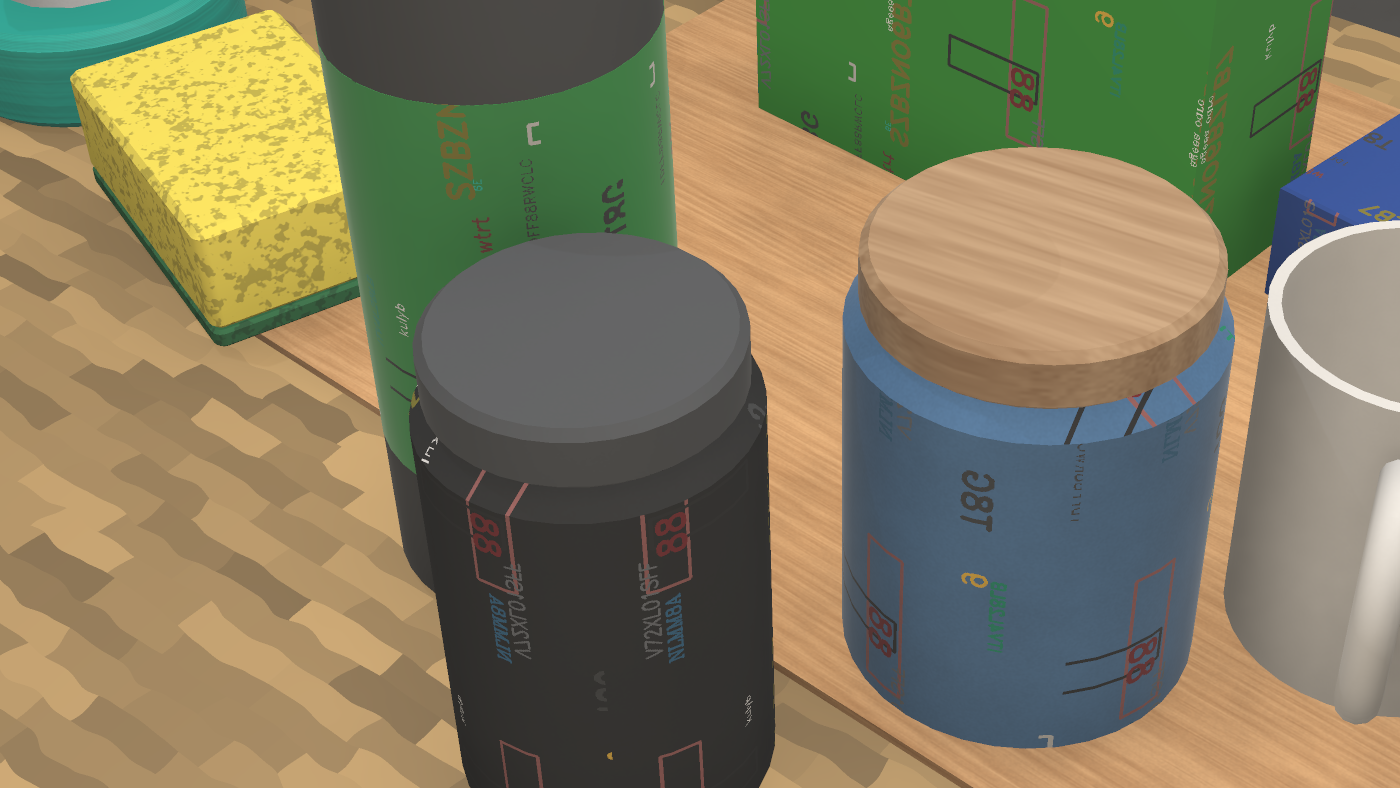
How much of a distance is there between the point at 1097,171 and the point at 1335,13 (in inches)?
65.75

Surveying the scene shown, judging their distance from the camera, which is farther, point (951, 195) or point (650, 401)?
point (951, 195)

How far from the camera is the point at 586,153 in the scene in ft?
1.566

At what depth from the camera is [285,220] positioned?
2.082 feet

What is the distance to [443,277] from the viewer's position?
1.616ft

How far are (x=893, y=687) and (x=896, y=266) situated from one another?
0.107 meters

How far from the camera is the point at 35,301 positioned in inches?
26.52

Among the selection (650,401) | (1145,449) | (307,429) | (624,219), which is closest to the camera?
(650,401)

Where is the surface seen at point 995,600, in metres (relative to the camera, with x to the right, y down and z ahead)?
(0.064, 0.044, 0.484)

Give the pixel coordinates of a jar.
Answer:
(1030, 442)

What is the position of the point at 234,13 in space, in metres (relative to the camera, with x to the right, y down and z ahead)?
(-0.158, -0.130, 0.766)

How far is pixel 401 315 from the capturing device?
0.507 m

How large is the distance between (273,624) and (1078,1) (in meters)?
0.270

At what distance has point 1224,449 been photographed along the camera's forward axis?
23.51 inches

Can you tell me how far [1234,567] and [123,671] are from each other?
27.2 centimetres

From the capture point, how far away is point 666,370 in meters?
0.435

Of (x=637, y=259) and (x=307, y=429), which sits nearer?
(x=637, y=259)

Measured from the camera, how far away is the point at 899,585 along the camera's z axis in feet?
1.632
